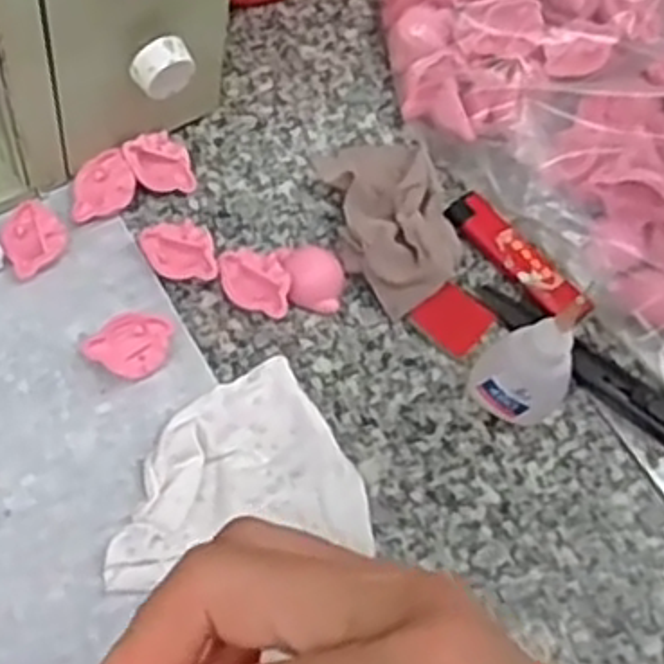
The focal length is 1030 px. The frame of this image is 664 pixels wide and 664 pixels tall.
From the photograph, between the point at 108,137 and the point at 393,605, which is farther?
the point at 108,137

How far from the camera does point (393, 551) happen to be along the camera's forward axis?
431 mm

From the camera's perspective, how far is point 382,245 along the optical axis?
463 millimetres

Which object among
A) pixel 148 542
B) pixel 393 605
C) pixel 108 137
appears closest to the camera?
pixel 393 605

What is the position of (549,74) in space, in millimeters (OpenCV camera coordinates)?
(102, -124, 509)

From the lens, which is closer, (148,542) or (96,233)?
(148,542)

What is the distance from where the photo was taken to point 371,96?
525 mm

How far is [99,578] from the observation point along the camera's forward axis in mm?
404

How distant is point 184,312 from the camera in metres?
0.459

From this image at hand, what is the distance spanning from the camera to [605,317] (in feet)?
1.602

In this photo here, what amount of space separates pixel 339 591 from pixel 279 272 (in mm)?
248

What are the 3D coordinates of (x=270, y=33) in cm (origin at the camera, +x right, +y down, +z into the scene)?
(-3.2, -15.7, 53.3)

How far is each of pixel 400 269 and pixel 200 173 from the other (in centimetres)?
10.7

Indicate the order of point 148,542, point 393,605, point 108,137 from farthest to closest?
point 108,137, point 148,542, point 393,605

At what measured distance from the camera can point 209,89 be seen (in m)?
0.479

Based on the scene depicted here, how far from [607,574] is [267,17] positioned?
1.021 ft

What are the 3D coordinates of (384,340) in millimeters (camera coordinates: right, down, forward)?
(22, 3, 469)

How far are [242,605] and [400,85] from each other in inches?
13.54

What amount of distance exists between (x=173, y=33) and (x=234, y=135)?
86 millimetres

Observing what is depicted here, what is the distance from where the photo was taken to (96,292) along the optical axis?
1.497ft

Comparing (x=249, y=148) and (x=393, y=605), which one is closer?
(x=393, y=605)

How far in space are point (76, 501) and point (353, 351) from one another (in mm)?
136

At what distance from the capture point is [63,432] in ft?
1.401
